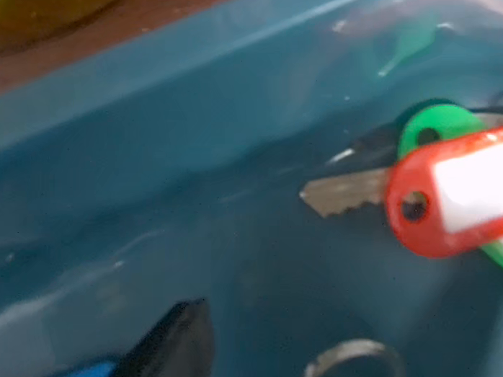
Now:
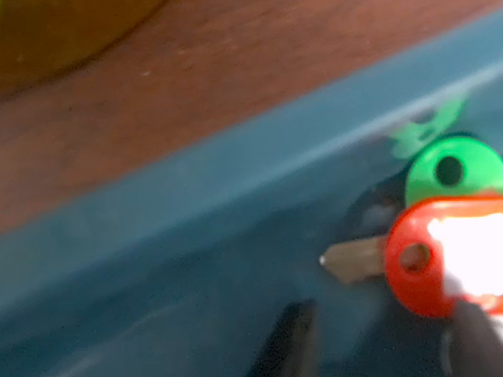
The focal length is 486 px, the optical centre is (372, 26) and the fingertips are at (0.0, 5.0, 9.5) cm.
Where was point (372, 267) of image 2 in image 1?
[347, 200]
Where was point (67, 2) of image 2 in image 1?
out of view
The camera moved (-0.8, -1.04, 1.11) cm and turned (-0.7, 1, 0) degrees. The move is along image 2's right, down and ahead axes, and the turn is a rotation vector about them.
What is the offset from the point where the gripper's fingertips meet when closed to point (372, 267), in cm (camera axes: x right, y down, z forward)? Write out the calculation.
Same point in image 1: (347, 200)
Lens distortion: small
With the camera's turn undone = (347, 200) rotated by (0.7, -1, 0) degrees = (339, 194)
Parallax in y = 194 - 267 = -73 px
Pixels from centre = 194 - 26 = 168 px
Depth = (focal length * move down - pixels from centre * move ahead) / parallax = (486 * (-1.04) - 168 * 1.11) / (-73) = (-505.44 - 186.48) / (-73) = -691.92 / (-73) = 9.5 cm
Right of the camera ≈ 0.0 cm
Down from the camera ≈ 4.4 cm
Offset = (right, down, depth) - fingertips = (0.0, 4.4, 9.5) - (0.0, 5.0, 9.5) = (0.0, -0.6, 0.0) cm
If I closed now, would that point be between the fingertips? yes
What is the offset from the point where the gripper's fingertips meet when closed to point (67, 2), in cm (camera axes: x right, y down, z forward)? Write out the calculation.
Same point in image 1: out of view, so can't triangulate
Depth by eye ≈ 9.2 cm
Right of the camera = (x - centre x) * depth / focal length = (67 - 372) * 9.2 / 486 = -5.8 cm
Down from the camera = (y - centre y) * depth / focal length = (2 - 26) * 9.2 / 486 = -0.5 cm
Offset = (right, down, depth) - fingertips = (-5.8, -0.5, 9.2) - (0.0, 5.0, 9.5) = (-5.8, -5.5, -0.3) cm
If I closed now, would that point be between the fingertips? no
